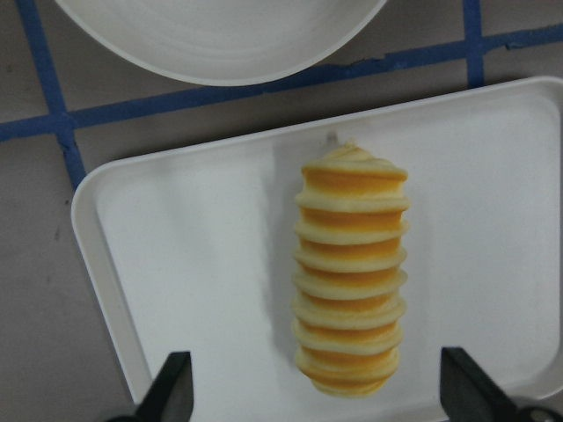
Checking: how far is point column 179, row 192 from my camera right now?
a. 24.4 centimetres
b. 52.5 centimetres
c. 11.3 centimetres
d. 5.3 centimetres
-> a
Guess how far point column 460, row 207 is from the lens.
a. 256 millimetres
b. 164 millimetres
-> a
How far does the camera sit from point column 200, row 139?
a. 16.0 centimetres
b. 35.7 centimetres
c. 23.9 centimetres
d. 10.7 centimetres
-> c
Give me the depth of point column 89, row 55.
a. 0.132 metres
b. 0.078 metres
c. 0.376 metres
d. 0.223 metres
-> d
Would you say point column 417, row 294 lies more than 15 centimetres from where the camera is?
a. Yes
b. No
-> a
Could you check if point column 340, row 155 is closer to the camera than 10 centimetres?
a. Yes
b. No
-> b
